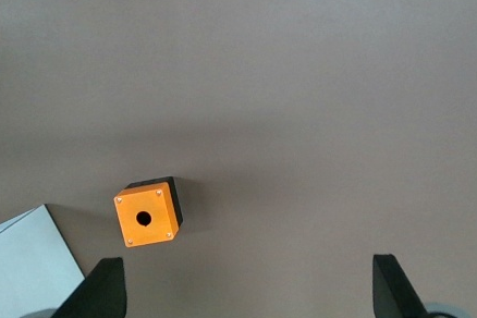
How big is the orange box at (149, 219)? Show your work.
Real size ≈ 9.0 cm
Opposite edges: (142, 181), (154, 242)
Size in the image = √((154 - 142)² + (242 - 181)²) = 62 px
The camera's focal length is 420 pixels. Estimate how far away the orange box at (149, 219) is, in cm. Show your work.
Depth = focal length × real size / size in the image = 420 × 9.0 / 62 = 61.0 cm
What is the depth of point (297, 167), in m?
0.646
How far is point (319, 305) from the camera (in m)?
0.680
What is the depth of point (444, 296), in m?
0.676
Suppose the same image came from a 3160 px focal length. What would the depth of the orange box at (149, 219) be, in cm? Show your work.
Depth = focal length × real size / size in the image = 3160 × 9.0 / 62 = 458.7 cm
